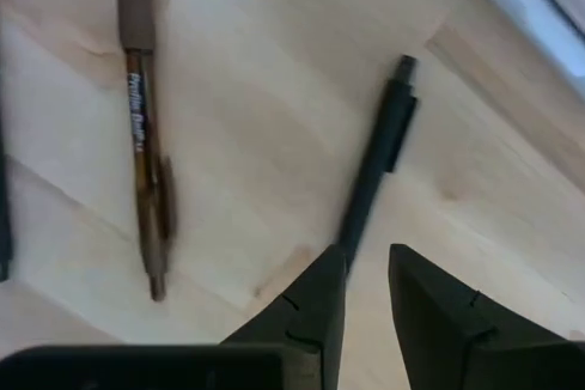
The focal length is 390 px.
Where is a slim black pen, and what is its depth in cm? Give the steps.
Pixel: (375, 153)
Opposite edges: (363, 158), (394, 168)
Size in the image = sqrt((394 - 363)^2 + (168 - 158)^2) = 33 px
True size: about 1.3 cm
Depth = focal length * true size / size in the image = 390 * 1.3 / 33 = 15.4 cm
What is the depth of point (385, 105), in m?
0.14
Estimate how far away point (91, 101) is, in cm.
14.9
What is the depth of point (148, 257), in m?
0.16
